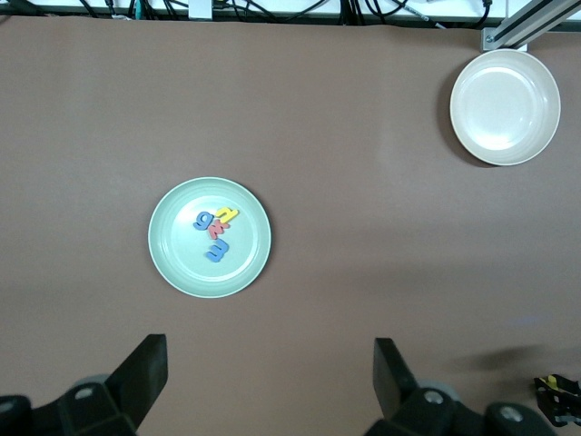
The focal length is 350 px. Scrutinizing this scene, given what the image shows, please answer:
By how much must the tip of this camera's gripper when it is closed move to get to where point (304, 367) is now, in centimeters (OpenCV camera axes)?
(3.0, 19.6, 45.9)

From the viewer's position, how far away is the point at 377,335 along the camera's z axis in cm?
63.0

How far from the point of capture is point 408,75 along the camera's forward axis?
616 millimetres

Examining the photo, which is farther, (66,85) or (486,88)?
(486,88)

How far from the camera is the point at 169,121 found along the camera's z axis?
1.939 ft

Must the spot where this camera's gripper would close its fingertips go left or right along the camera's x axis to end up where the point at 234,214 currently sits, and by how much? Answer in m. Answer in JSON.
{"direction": "left", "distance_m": 0.089}

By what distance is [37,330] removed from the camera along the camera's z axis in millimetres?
589

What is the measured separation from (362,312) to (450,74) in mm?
453

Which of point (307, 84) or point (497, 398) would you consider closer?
point (307, 84)

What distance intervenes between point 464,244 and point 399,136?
22.8cm

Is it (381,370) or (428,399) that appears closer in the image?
(428,399)

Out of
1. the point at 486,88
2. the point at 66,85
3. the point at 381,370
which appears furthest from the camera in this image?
the point at 486,88

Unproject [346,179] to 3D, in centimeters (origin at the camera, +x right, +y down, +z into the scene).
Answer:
(9.3, -7.4, 61.5)

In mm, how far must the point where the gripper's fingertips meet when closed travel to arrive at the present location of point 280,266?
450

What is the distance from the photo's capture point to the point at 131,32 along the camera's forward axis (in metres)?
0.581

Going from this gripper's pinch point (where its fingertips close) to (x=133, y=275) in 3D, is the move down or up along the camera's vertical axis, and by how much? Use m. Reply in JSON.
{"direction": "down", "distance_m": 0.029}

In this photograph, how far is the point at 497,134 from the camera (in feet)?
2.054

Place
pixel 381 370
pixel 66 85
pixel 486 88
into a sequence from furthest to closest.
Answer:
pixel 486 88
pixel 66 85
pixel 381 370

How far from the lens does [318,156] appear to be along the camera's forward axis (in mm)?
611

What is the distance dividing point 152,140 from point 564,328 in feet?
2.696

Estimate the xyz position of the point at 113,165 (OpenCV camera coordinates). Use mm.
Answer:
(-303, -94, 588)

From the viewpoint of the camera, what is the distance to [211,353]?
2.005 ft

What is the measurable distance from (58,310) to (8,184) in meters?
0.224

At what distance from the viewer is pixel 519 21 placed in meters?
0.553

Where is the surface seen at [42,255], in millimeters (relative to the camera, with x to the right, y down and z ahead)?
(-421, 57, 585)

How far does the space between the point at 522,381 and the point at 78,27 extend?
100.2cm

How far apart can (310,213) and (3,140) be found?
523 millimetres
